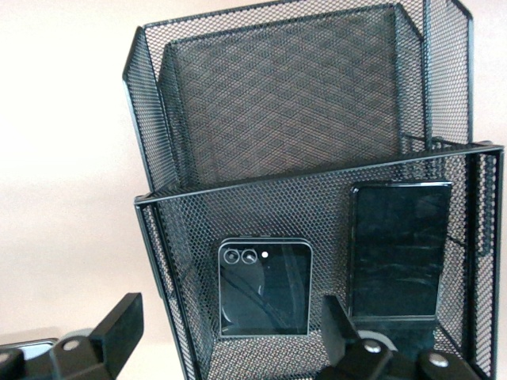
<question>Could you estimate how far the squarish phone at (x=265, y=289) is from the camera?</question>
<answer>9.7 inches</answer>
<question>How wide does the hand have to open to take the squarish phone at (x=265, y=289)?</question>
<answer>2.9 inches</answer>
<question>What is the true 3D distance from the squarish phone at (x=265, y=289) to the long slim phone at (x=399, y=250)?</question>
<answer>4.2 inches</answer>
